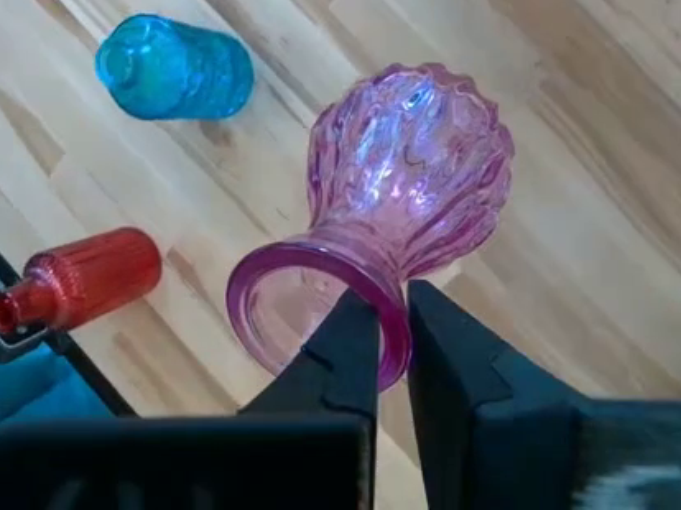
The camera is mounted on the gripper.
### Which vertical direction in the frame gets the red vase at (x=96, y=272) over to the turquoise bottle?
up

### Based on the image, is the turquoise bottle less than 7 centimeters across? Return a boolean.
true

